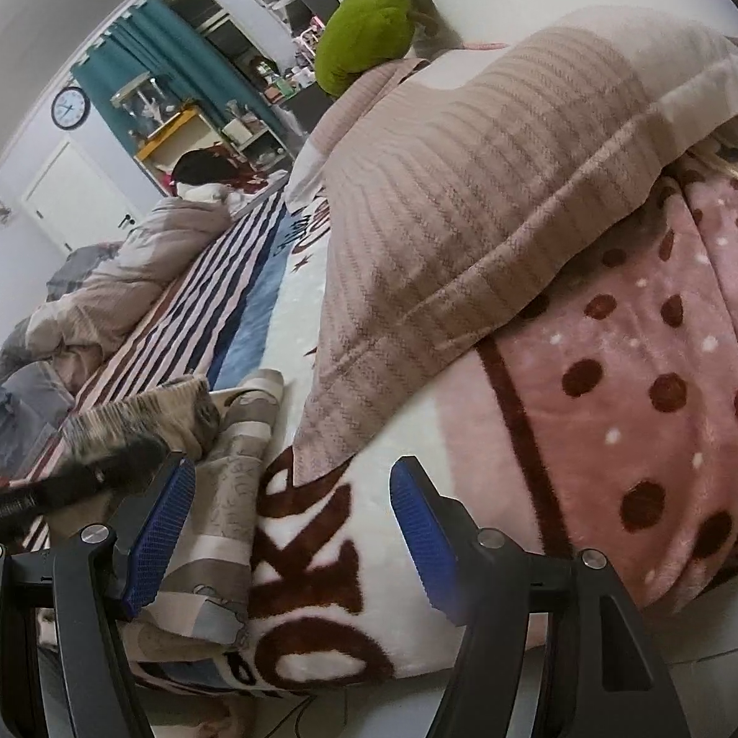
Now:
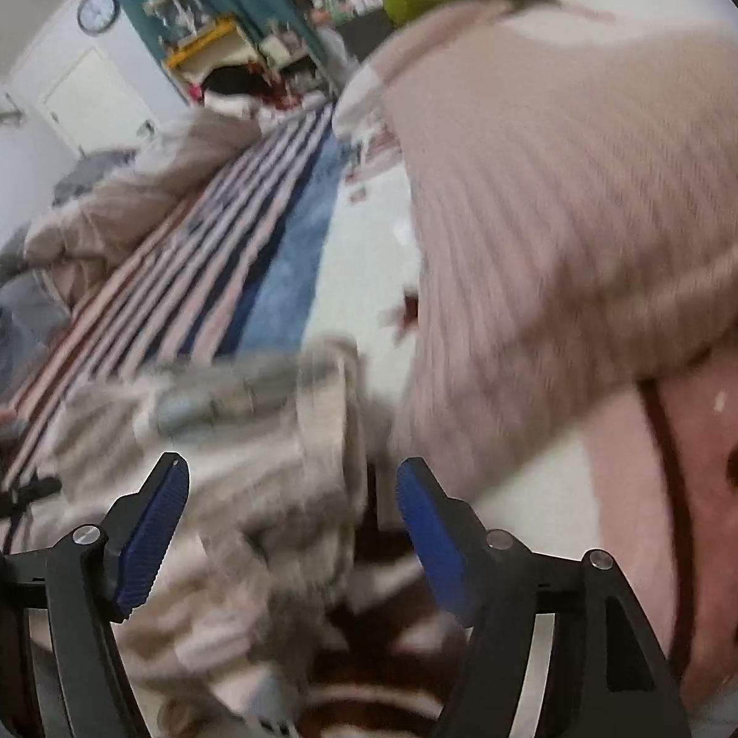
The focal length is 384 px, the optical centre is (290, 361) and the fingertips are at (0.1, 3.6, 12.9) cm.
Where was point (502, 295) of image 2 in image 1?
[345, 305]
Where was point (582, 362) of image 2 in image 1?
[414, 339]
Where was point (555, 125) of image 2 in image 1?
[390, 170]
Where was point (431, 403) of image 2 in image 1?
[313, 391]
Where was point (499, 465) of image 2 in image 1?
[367, 422]
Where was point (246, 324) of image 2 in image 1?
[216, 380]
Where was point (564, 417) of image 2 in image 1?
[418, 381]
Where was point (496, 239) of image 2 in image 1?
[343, 270]
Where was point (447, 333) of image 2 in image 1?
[322, 343]
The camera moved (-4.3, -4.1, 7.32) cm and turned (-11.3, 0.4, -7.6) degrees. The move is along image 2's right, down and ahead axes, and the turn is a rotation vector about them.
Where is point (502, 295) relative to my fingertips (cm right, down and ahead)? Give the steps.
In image 1: (345, 305)
Lens distortion: too large to triangulate
Depth by eye ≈ 12.5 cm
Right of the camera ≈ 7.9 cm
Down from the camera ≈ -2.5 cm
From the fingertips = (right, down, depth) - fingertips = (7.9, -2.5, 12.5) - (0.1, 3.6, 12.9) = (7.8, -6.1, -0.4) cm
Between the fingers? no
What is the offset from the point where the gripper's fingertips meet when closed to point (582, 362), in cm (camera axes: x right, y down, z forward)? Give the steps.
In image 1: (414, 339)
Lens distortion: too large to triangulate
Depth by eye ≈ 11.5 cm
Right of the camera ≈ 11.2 cm
Down from the camera ≈ 0.1 cm
From the fingertips = (right, down, depth) - fingertips = (11.2, 0.1, 11.5) - (0.1, 3.6, 12.9) = (11.1, -3.5, -1.4) cm
Between the fingers? no
